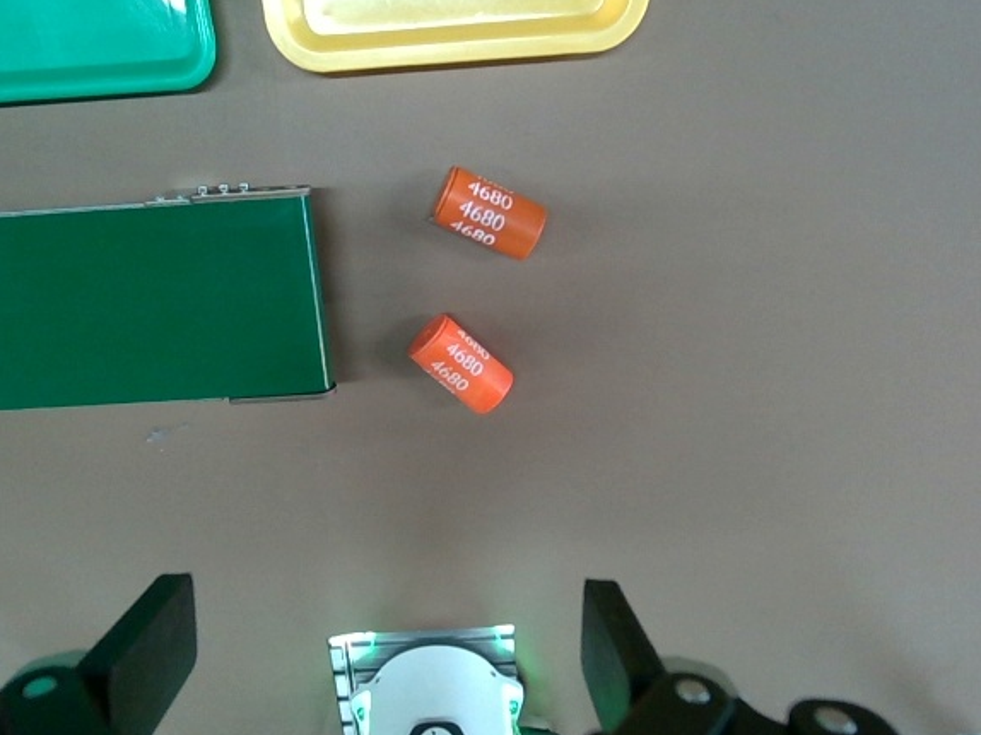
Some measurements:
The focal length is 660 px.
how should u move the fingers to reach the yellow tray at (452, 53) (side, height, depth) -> 0.9 inches right, then 9.3 inches up, then 13.0 inches forward
